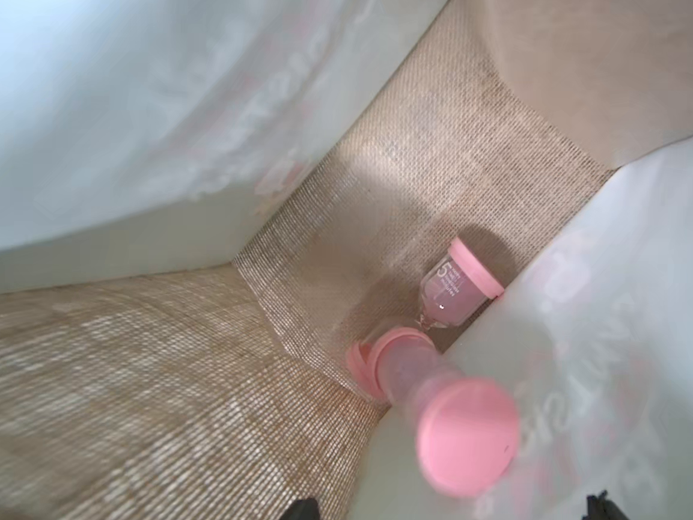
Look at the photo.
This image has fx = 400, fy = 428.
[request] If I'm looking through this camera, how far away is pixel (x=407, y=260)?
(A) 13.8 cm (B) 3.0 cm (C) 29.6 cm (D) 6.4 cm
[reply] (C) 29.6 cm
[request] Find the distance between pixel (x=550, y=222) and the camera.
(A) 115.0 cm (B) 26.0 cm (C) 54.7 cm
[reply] (B) 26.0 cm
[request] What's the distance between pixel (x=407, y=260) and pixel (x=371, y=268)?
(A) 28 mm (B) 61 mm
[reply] (A) 28 mm
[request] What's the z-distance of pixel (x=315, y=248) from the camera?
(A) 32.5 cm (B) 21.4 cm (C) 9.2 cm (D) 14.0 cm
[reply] (A) 32.5 cm
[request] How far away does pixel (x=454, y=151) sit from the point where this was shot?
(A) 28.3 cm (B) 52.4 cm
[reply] (A) 28.3 cm
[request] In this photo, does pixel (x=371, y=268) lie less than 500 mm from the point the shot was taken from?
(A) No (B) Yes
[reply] (B) Yes
